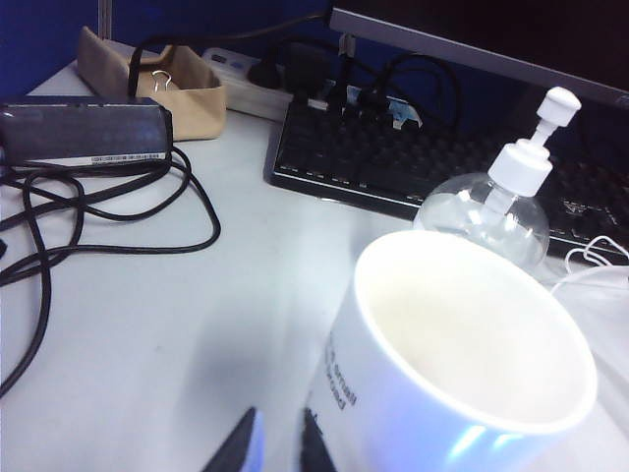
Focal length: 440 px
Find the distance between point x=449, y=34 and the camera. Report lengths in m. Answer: 0.377 metres
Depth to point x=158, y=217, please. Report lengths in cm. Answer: 32.6 centimetres
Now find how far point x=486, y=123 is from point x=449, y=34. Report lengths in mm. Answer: 242 millimetres
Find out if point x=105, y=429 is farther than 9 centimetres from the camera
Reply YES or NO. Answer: YES
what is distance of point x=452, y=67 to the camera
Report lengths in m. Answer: 0.552 metres
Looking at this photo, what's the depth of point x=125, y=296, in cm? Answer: 26.5 centimetres
